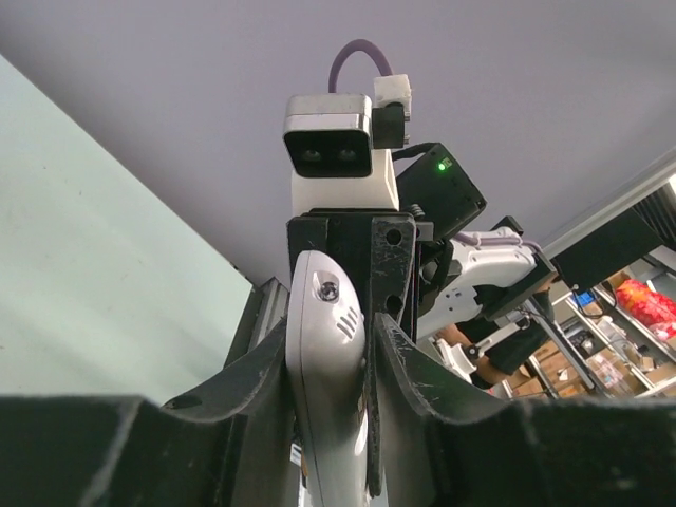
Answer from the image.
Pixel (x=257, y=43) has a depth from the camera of 654 millimeters.
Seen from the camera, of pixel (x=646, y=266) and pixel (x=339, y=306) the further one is pixel (x=646, y=266).
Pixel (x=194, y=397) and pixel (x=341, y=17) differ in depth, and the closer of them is pixel (x=194, y=397).
